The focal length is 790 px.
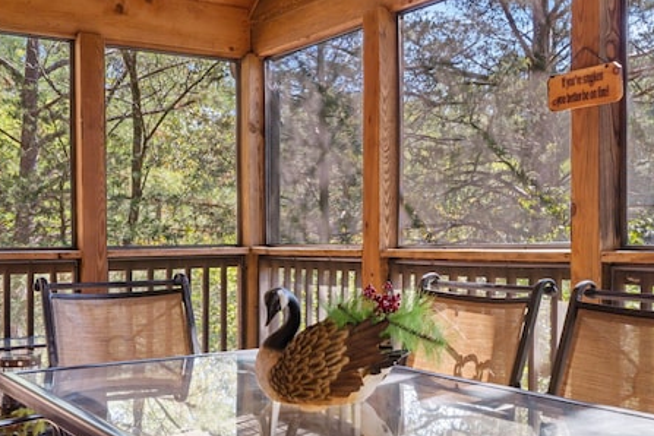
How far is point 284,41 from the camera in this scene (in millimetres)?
4802

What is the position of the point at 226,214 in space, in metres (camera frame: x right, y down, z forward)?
(-0.65, -0.02, 5.11)

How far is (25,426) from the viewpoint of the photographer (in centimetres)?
418

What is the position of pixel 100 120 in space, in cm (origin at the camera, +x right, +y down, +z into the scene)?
(-129, -55, 454)

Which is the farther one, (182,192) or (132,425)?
(182,192)

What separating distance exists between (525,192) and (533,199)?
0.05 m

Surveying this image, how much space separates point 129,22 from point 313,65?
1100 mm

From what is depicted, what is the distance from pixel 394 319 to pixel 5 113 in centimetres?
332

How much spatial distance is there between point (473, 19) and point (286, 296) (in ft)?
7.21

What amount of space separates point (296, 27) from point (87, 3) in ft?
3.91

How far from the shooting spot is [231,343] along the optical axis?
200 inches

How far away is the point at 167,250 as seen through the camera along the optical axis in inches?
187

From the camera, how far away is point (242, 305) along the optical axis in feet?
16.8

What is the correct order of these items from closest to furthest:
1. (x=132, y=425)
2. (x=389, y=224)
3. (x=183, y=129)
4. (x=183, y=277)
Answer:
(x=132, y=425) → (x=183, y=277) → (x=389, y=224) → (x=183, y=129)

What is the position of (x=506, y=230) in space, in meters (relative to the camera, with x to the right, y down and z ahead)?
(0.79, 0.05, 3.41)

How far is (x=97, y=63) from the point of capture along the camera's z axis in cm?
454

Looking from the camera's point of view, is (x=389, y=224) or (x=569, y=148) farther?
(x=389, y=224)

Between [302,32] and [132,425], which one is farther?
[302,32]

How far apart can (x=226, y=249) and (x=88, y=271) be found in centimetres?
89

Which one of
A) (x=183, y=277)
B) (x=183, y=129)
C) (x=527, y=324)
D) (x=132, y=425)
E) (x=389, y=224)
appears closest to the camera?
(x=132, y=425)

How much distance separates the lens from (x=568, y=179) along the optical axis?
3132 mm

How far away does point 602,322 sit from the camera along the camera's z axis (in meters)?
2.12

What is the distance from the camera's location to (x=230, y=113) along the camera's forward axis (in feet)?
16.8
